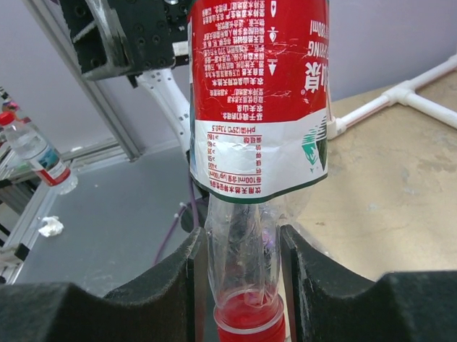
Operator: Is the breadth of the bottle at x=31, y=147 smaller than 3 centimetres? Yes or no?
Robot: No
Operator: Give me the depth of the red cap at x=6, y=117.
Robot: 66.8 centimetres, roughly.
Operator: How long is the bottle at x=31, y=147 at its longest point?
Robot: 23.0 centimetres or so.
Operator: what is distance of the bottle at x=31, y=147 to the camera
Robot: It's 71.5 centimetres away.
